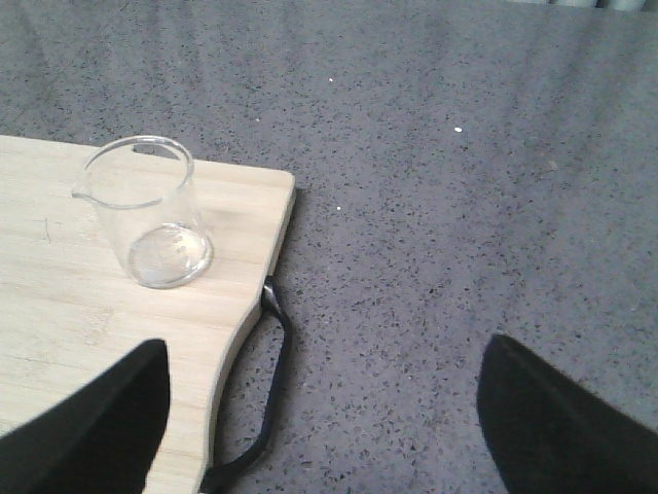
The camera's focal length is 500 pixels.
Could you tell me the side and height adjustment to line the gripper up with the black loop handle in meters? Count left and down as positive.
[+0.044, +0.087]

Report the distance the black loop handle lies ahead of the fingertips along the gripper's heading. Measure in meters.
0.054

